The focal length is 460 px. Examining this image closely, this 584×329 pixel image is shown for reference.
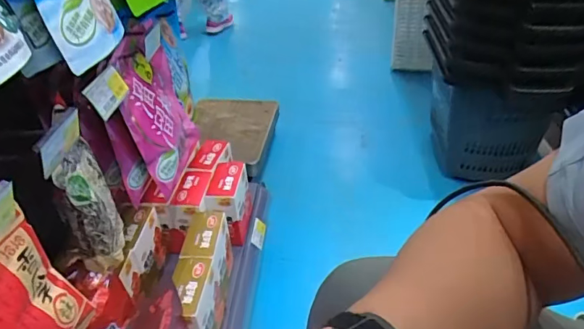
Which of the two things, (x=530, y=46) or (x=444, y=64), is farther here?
(x=444, y=64)

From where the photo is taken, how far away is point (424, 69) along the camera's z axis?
2.330 m

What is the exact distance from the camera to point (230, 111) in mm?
1777

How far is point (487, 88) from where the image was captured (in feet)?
4.117

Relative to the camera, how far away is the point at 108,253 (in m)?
0.686

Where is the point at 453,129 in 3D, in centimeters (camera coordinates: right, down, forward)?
(46.0, -10.0, 132.4)

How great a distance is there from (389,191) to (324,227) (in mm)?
283

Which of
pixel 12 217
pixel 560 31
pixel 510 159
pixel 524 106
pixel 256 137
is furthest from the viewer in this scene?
pixel 256 137

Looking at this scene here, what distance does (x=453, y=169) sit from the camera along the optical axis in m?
1.416

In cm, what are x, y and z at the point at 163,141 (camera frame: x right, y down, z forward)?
(-23.0, -4.1, 83.2)

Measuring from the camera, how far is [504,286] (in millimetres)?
332

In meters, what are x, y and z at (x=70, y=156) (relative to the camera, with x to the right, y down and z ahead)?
(-0.303, -0.011, 0.635)

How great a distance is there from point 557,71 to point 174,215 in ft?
3.189

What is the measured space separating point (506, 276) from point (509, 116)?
39.01 inches

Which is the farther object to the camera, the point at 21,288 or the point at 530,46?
the point at 530,46

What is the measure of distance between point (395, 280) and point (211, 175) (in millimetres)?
786

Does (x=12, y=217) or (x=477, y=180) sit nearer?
(x=12, y=217)

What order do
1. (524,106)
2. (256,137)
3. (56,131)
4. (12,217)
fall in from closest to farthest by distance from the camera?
(12,217) → (56,131) → (524,106) → (256,137)

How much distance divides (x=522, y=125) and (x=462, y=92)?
0.185m

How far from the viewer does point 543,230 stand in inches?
14.74

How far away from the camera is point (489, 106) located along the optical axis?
1.214m

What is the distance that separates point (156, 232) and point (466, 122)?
868 mm

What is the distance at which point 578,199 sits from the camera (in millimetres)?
310
